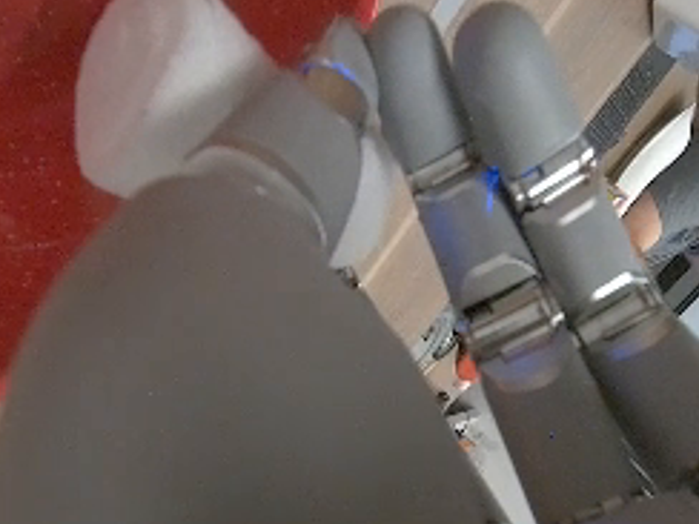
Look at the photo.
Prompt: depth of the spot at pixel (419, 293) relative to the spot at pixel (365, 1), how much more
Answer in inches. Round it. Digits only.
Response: 13

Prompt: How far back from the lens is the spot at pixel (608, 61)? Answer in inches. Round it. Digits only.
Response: 19

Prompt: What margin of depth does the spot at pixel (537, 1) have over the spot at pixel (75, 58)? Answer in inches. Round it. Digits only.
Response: 7

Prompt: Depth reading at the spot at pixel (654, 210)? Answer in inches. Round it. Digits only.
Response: 47

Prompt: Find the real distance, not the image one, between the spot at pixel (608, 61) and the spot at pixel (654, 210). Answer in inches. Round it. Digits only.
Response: 31

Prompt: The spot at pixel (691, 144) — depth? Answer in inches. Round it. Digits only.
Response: 49

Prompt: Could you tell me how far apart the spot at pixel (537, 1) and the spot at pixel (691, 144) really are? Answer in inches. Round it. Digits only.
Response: 41

